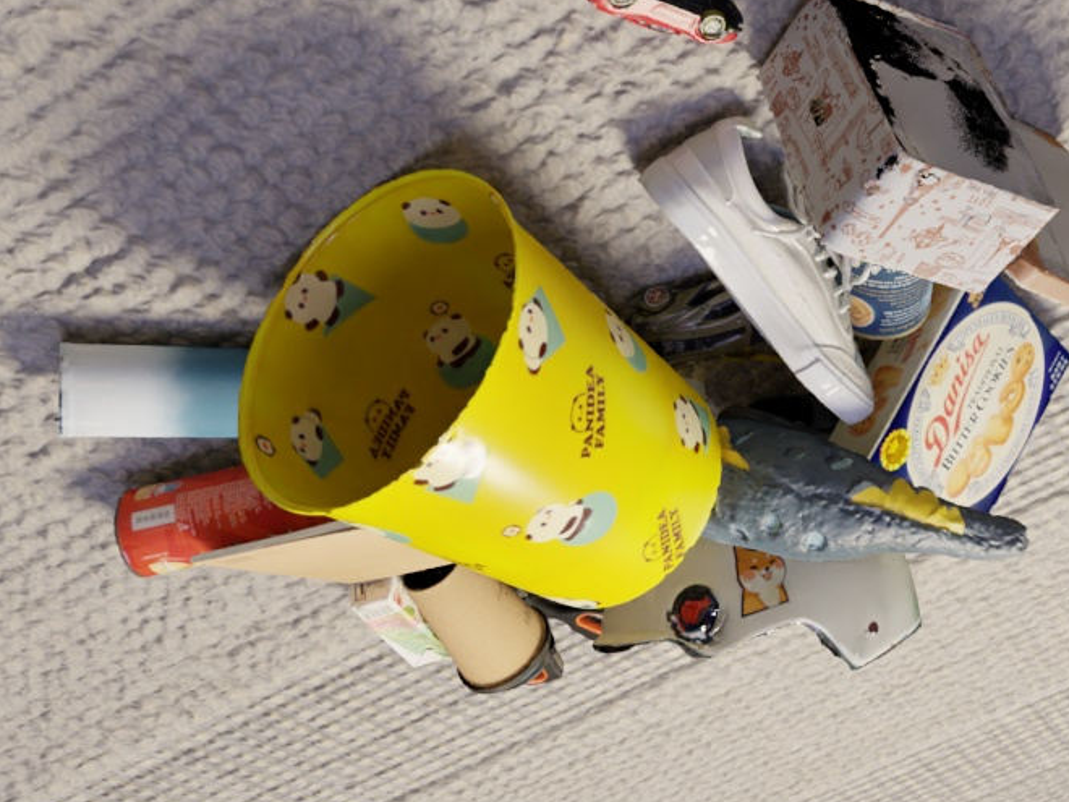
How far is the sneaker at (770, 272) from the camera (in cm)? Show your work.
Edges: (681, 145), (873, 410)
Actual size across the view ≈ 22.3 cm
Size in the image = √((873 - 681)² + (410 - 145)²) = 327 px
Focal length ≈ 1490 px
Depth = focal length · actual size / size in the image = 1490 · 22.3 / 327 = 101.6 cm
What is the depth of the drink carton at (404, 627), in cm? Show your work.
Edges: (368, 582), (422, 666)
Actual size across the view ≈ 8.6 cm
Size in the image = √((422 - 368)² + (666 - 582)²) = 100 px
Depth = focal length · actual size / size in the image = 1490 · 8.6 / 100 = 128.1 cm
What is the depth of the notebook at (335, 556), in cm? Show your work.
Edges: (193, 559), (447, 564)
Actual size across the view ≈ 19.2 cm
Size in the image = √((447 - 193)² + (564 - 559)²) = 254 px
Depth = focal length · actual size / size in the image = 1490 · 19.2 / 254 = 112.6 cm
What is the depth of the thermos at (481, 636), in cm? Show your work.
Edges: (401, 578), (559, 676)
Actual size across the view ≈ 16.0 cm
Size in the image = √((559 - 401)² + (676 - 578)²) = 186 px
Depth = focal length · actual size / size in the image = 1490 · 16.0 / 186 = 128.2 cm
